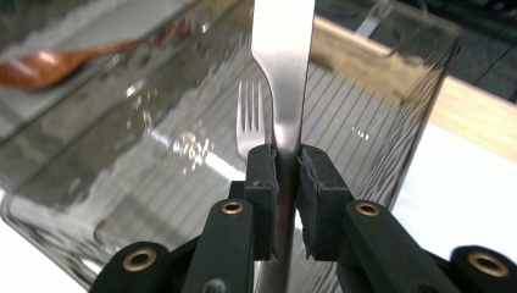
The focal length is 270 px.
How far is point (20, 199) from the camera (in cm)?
12.6
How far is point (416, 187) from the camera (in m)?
0.212
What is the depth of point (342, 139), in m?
0.232
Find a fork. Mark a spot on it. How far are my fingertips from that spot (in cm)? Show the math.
Where the fingertips would meet: pixel (279, 161), depth ~ 11.2 cm
Fork: pixel (250, 112), depth ~ 23.9 cm
Forward = object depth - fingertip depth = 23.9 - 11.2 = 12.7 cm
Right of the fingertips ~ -1.6 cm
Down from the fingertips ~ -3.7 cm
Total distance = sqrt(forward**2 + right**2 + down**2) = sqrt(12.7**2 + (-1.6)**2 + (-3.7)**2) = 13.3 cm
